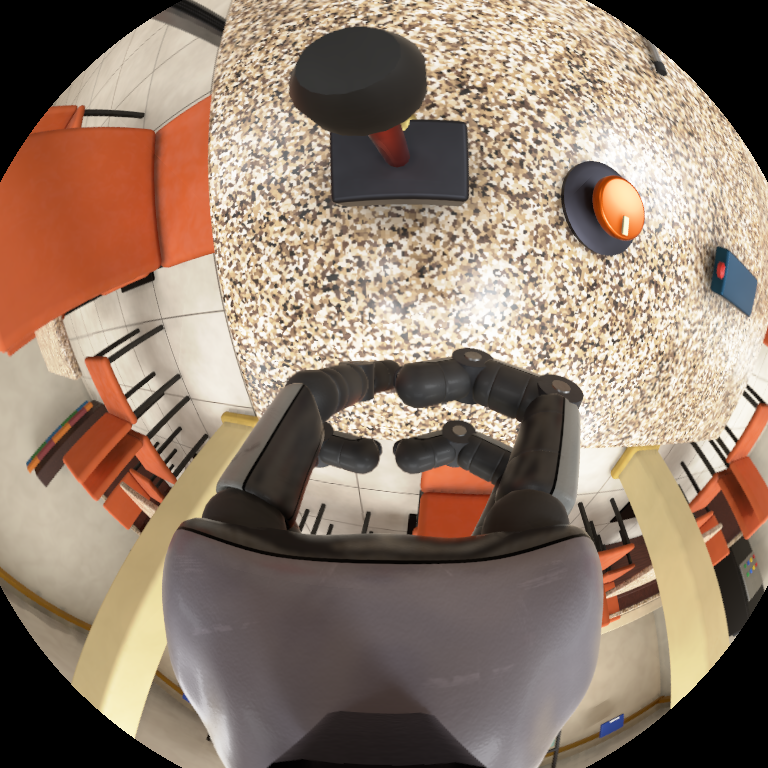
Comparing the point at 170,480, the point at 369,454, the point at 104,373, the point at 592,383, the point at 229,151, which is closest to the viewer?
the point at 369,454

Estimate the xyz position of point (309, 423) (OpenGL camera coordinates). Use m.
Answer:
(-0.020, -0.010, -0.066)

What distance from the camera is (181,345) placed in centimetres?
125.5

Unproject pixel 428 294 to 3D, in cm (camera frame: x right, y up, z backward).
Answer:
(3.9, 7.8, -21.8)

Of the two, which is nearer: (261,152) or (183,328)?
(261,152)

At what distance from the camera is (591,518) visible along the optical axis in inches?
62.14

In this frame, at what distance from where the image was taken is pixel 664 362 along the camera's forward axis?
19.1 cm

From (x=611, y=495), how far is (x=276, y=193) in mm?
2503

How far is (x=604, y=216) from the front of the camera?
11.9cm

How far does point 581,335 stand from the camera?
0.207 metres

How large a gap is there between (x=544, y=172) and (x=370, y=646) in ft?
0.893

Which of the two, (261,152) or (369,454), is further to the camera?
(261,152)

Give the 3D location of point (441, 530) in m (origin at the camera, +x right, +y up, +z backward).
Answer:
(0.155, -0.396, -0.619)

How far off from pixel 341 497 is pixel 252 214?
1.854m

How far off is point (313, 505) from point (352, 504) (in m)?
0.372

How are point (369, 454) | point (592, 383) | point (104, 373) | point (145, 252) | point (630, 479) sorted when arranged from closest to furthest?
1. point (369, 454)
2. point (592, 383)
3. point (145, 252)
4. point (104, 373)
5. point (630, 479)

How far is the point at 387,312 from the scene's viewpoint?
0.233 m

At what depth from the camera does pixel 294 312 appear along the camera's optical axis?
0.810 feet

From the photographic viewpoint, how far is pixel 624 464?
3.652 feet

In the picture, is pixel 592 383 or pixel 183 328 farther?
pixel 183 328

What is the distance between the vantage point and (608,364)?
0.214 metres

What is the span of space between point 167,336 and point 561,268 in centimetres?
187.0

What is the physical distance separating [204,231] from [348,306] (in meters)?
0.497
